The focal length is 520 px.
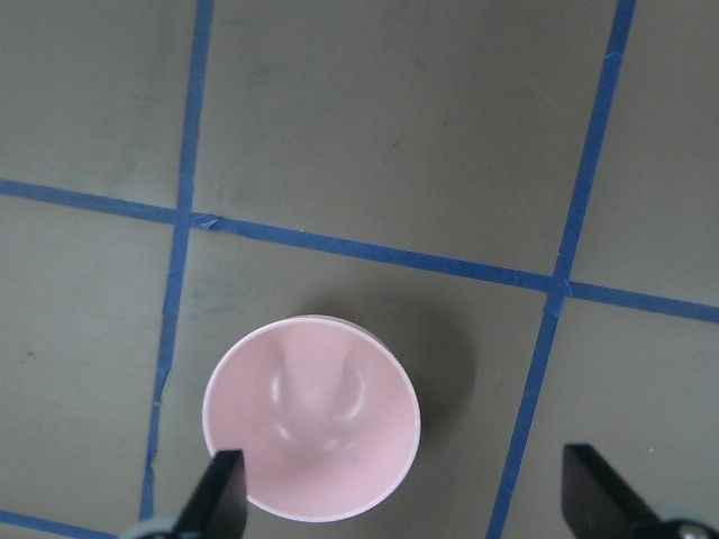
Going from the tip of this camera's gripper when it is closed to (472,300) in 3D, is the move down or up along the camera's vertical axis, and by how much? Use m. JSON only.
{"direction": "up", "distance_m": 0.040}

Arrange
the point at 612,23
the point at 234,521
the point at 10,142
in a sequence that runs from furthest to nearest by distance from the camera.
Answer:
1. the point at 10,142
2. the point at 612,23
3. the point at 234,521

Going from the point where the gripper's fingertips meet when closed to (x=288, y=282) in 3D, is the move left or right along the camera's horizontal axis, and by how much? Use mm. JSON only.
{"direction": "left", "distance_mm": 58}

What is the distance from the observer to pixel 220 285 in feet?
1.083

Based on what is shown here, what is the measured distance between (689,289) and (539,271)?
0.089 meters

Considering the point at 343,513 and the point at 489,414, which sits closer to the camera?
the point at 343,513

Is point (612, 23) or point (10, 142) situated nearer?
point (612, 23)

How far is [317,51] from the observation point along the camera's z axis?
301mm

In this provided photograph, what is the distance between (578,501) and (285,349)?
0.728 feet

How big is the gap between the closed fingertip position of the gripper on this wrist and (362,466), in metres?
0.168

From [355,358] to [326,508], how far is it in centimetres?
8.8

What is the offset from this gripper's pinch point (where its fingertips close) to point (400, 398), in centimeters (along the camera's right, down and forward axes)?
(1.0, 1.4, 13.7)

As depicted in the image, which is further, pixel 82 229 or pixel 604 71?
pixel 82 229

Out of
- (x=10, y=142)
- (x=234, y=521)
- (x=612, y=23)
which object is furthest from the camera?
(x=10, y=142)

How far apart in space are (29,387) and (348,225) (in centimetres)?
24.3

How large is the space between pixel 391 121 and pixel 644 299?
185 millimetres

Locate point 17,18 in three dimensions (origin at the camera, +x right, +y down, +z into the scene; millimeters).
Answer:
(-205, -152, 309)

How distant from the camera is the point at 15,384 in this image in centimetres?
35.1

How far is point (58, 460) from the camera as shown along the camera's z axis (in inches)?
14.12

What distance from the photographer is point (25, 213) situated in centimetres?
33.0

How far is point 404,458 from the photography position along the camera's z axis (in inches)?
11.18

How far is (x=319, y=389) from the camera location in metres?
0.336

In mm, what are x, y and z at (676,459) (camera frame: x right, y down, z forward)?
(201, 120, 330)

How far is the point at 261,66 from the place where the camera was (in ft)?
1.000

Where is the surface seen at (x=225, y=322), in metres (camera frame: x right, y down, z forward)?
(-0.087, 0.033, 0.335)

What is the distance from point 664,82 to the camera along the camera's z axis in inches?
11.50

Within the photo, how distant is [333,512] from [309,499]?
17 mm
